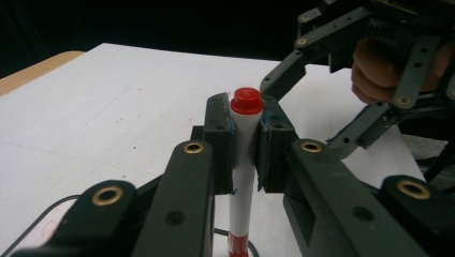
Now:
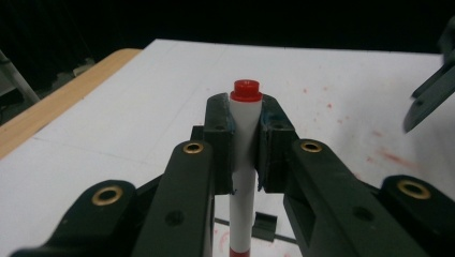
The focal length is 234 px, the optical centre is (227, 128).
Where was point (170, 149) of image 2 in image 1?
[84, 142]
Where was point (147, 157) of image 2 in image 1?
[58, 149]
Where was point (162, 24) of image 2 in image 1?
[122, 32]
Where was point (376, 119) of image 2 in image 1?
hidden
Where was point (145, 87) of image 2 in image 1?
[78, 85]
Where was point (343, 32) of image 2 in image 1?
[287, 48]
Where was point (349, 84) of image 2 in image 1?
hidden
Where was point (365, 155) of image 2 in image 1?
hidden
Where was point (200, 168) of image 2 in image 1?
on the gripper
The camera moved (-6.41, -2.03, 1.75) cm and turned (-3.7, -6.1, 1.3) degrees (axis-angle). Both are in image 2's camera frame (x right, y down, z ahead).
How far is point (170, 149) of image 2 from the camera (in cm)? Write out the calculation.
In image 1: (84, 142)
Lens distortion: small
With the camera's turn undone = (84, 142) rotated by (3.7, 6.1, -1.3) degrees = (117, 129)
Disparity in x = 117 - 170 = -53 px
Pixels from centre = 117 - 227 = -110 px
Depth = (focal length * move right - pixels from centre * move ahead) / disparity = (234 * (-6.41) - (-110) * 1.75) / (-53) = (-1499.94 - (-192.5)) / (-53) = -1307.44 / (-53) = 24.7 cm
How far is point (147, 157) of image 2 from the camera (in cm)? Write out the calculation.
In image 1: (58, 149)
Lens distortion: small
With the camera's turn undone = (58, 149) rotated by (3.7, 6.1, -1.3) degrees = (94, 136)
Disparity in x = 94 - 147 = -53 px
Pixels from centre = 94 - 227 = -133 px
Depth = (focal length * move right - pixels from centre * move ahead) / disparity = (234 * (-6.41) - (-133) * 1.75) / (-53) = (-1499.94 - (-232.75)) / (-53) = -1267.19 / (-53) = 23.9 cm
